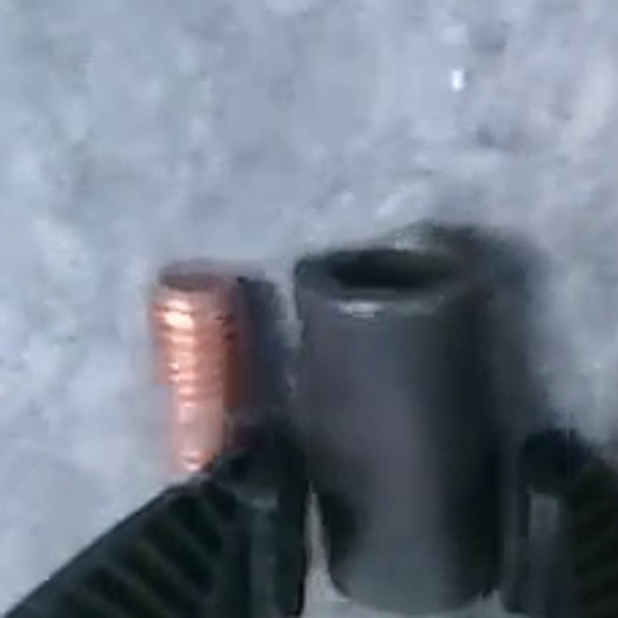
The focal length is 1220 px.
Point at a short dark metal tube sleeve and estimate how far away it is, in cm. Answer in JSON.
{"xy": [399, 418], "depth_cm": 10.9}
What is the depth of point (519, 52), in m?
0.113
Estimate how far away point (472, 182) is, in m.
0.118
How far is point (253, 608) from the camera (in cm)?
11.4
